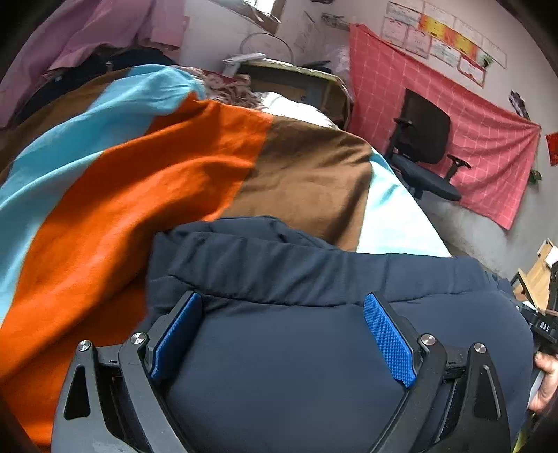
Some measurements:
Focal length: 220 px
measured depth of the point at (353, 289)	13.4 cm
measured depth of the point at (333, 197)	25.8 cm
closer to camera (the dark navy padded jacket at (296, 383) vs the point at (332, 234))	the dark navy padded jacket at (296, 383)
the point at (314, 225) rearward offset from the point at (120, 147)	9.8 cm
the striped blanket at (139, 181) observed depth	15.3 cm
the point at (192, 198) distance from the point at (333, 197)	16.6 cm
